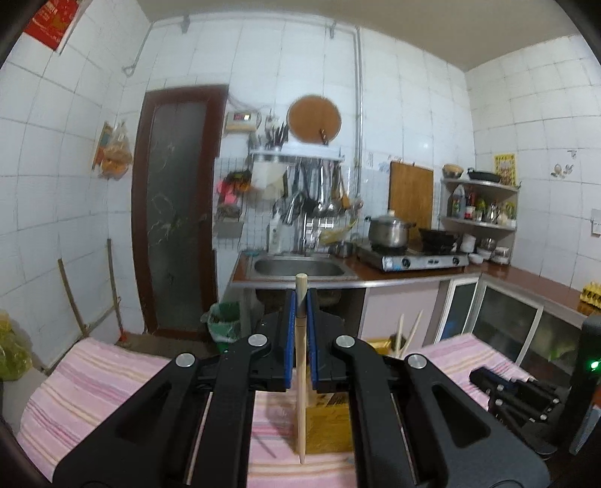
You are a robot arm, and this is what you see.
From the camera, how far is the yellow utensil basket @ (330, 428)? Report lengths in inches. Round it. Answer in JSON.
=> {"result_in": 8}
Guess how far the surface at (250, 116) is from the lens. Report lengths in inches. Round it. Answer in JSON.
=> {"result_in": 52}
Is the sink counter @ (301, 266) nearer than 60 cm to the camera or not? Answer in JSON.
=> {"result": false}
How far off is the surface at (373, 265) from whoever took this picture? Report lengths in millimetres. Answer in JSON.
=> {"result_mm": 1216}
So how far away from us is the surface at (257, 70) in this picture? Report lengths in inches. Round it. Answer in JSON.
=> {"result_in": 51}
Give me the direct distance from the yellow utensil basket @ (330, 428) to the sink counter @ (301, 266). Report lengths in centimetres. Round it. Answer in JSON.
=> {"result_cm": 100}
